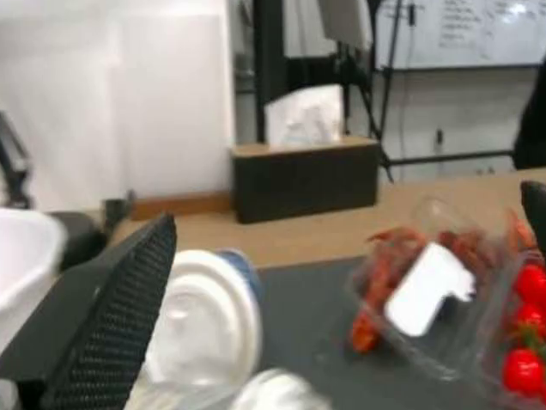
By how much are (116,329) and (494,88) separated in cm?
315.6

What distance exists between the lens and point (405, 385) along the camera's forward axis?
314 mm

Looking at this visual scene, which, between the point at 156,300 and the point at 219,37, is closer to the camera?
the point at 156,300

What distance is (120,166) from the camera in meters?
0.68

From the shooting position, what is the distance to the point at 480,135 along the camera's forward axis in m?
2.84

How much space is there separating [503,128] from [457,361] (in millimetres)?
3003

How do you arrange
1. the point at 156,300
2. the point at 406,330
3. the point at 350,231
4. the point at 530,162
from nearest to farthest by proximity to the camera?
1. the point at 156,300
2. the point at 406,330
3. the point at 350,231
4. the point at 530,162

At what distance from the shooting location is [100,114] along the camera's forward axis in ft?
2.18

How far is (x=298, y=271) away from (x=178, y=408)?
0.981ft

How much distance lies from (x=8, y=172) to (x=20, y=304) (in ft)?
1.03

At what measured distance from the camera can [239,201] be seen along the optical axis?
1.978 feet

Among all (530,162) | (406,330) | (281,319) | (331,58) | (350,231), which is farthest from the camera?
(331,58)

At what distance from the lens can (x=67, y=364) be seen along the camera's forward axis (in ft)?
0.25

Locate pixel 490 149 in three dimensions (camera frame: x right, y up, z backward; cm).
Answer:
(156.7, 30.0, -287.1)

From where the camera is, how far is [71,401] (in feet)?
0.26

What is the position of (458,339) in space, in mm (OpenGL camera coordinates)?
(145, -78, -318)

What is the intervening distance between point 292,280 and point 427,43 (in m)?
2.33

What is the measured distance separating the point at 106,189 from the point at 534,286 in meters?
0.60

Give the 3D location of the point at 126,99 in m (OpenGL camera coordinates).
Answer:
(-0.211, 0.116, -0.621)

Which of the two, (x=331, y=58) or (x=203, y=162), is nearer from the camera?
(x=203, y=162)

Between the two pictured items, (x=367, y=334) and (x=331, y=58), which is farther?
(x=331, y=58)

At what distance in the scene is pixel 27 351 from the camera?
78 millimetres

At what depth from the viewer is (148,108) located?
0.63 m
